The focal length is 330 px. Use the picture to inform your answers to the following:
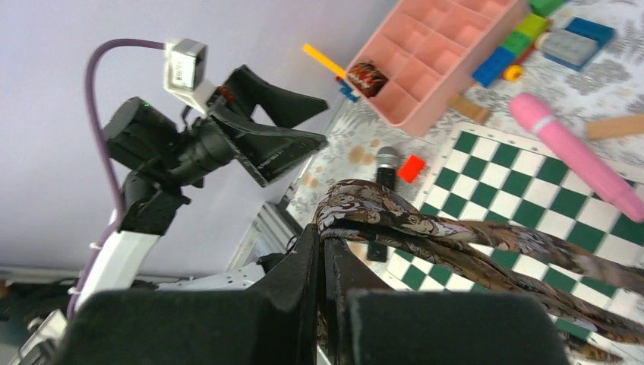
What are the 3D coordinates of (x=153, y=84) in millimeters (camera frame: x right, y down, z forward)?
(-347, -205, 659)

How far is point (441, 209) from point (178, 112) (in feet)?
1.901

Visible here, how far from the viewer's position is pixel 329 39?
82.9 cm

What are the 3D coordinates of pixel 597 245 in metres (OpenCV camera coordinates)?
(0.362, 0.079, 0.431)

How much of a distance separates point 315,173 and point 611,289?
2.010ft

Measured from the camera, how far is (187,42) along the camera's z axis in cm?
33.8

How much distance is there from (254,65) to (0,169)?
20.38 inches

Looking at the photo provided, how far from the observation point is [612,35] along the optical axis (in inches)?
18.69

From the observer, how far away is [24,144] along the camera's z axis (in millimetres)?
589

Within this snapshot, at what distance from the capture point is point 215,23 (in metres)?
0.669

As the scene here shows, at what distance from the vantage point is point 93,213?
28.07 inches

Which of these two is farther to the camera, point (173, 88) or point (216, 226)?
point (216, 226)

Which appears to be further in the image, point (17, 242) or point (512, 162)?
point (17, 242)

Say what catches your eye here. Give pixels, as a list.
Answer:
- fabric [357,208]

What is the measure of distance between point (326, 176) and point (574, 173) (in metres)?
0.506

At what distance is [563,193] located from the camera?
473mm

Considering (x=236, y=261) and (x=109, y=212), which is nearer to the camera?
(x=109, y=212)

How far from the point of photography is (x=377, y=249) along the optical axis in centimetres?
63.0
